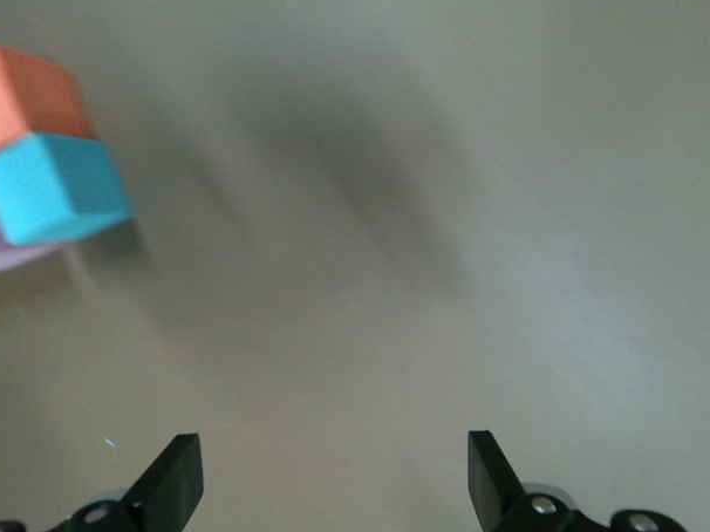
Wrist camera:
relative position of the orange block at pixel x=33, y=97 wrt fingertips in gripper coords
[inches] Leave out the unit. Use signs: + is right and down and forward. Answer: -9, -6, 7
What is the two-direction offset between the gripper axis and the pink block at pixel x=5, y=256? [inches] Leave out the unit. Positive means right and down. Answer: -11, -2
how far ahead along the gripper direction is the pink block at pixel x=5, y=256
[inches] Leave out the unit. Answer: 8
